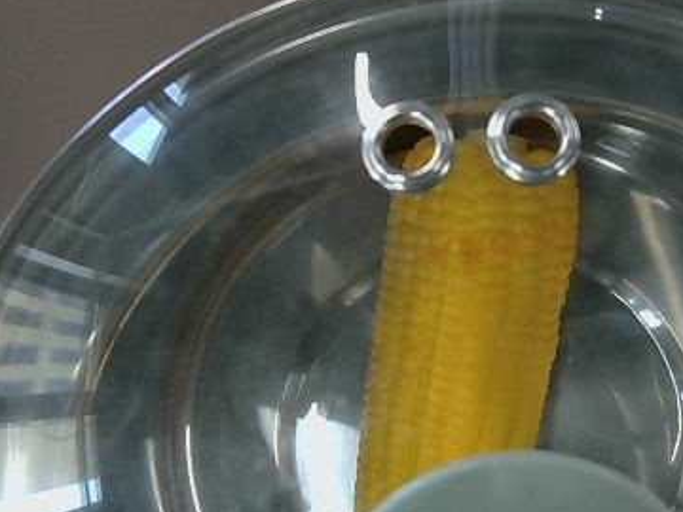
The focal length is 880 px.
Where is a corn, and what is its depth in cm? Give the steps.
Position in the image: (467, 330)
Edges: (374, 321), (557, 347)
Size in pixels = √((557 - 374)² + (347 - 321)²) = 185 px
Actual size ≈ 4.9 cm
Depth = focal length · actual size / size in pixels = 880 · 4.9 / 185 = 23.3 cm
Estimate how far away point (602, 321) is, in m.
0.283
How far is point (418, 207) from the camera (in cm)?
22.1
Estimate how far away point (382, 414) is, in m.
0.234
